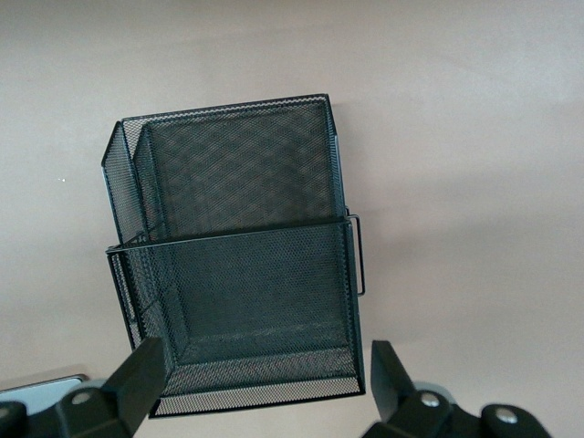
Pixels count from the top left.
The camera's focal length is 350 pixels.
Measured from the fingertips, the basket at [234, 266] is 35.8 cm away.
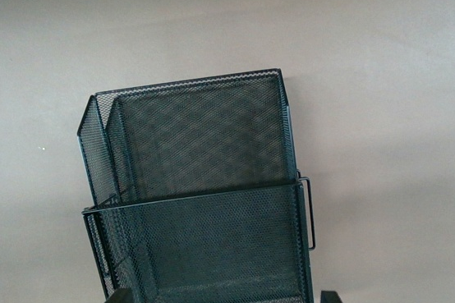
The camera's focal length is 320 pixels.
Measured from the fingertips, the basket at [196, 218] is 35.7 cm away.
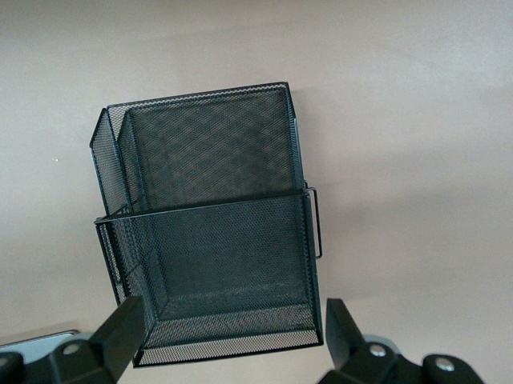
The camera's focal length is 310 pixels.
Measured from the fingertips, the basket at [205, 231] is 35.8 cm away.
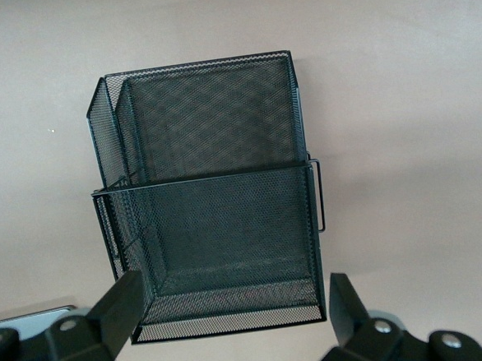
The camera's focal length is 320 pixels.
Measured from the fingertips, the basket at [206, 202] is 35.8 cm away.
